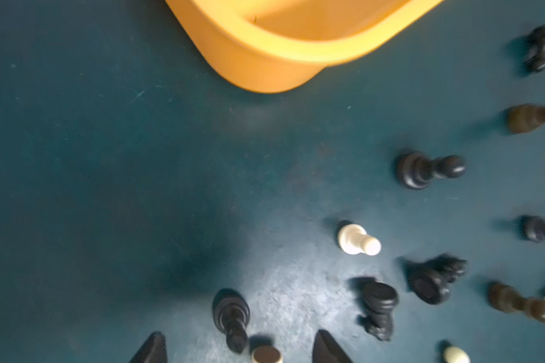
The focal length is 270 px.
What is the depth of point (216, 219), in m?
0.145
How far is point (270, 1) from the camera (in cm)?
14.4
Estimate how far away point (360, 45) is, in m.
0.087
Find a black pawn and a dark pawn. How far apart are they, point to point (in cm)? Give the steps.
Black pawn: at (231, 309), depth ≈ 13.8 cm
Dark pawn: at (419, 170), depth ≈ 15.1 cm
Gap across the image ≈ 12.5 cm
Depth gap = 15.1 − 13.8 = 1.3 cm
Distance = √(gap across the image² + depth gap²) = √(12.5² + 1.3²) = 12.6 cm
